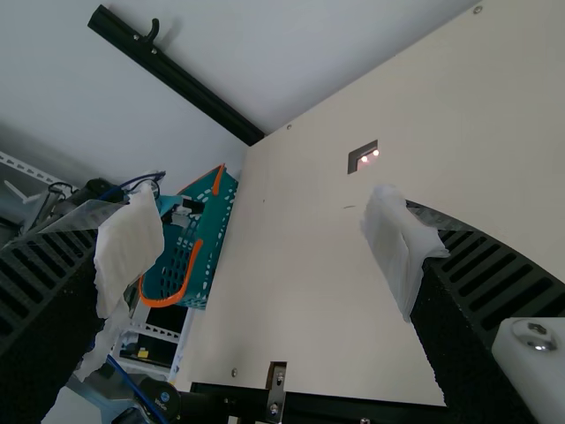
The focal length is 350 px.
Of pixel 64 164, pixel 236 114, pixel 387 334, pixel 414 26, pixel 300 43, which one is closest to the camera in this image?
pixel 387 334

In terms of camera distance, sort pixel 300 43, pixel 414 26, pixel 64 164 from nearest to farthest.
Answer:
pixel 414 26
pixel 300 43
pixel 64 164

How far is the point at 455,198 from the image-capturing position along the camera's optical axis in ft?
1.44

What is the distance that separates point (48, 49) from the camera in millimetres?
852

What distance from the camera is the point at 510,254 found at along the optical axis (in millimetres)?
80

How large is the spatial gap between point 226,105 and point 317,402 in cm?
71.1

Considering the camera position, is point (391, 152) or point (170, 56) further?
point (170, 56)

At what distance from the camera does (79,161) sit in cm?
125.5

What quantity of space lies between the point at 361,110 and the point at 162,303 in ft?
2.02

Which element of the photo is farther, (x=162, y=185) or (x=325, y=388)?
(x=162, y=185)

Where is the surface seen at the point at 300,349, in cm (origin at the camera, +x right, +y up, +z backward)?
(2.5, -20.3, -51.2)

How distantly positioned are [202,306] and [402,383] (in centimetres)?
60.2

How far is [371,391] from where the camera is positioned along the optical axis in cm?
40.4

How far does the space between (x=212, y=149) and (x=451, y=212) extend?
800 mm

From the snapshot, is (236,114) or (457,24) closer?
(457,24)

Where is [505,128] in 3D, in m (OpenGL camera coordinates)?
(0.279, 0.105, -0.432)

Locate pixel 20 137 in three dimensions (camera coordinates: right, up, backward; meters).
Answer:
(-0.914, 0.260, -1.193)

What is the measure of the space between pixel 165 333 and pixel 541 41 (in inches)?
55.49

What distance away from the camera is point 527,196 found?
0.38m

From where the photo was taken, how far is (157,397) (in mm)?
506

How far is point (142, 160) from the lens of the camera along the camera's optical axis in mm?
1189

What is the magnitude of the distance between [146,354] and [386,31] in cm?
143.7

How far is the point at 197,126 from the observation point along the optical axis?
3.287ft
